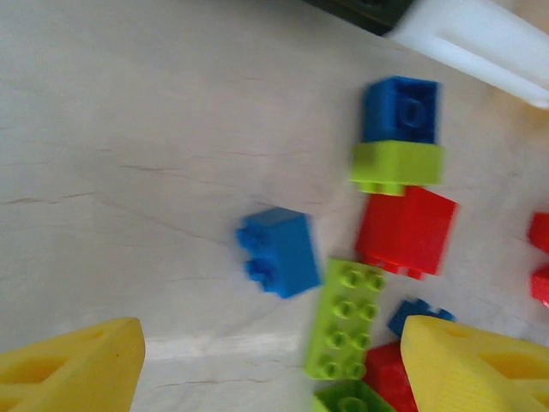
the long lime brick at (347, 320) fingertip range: 3.7 in
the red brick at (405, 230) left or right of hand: Right
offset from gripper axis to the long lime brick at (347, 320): Right by 1.6 in, then down by 2.2 in
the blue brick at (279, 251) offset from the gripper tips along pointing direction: 1.7 in
